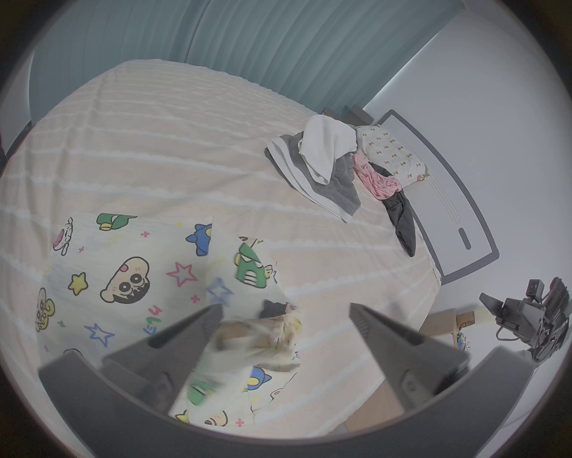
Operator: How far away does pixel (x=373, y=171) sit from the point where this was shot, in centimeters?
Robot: 67.2 cm
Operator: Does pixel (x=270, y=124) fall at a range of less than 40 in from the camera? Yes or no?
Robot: Yes
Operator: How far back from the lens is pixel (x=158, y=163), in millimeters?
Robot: 202 mm
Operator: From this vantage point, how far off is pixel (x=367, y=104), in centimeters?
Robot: 128.6 cm
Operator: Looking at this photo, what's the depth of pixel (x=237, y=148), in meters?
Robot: 0.320 m
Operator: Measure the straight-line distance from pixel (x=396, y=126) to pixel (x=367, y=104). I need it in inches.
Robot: 20.5 in
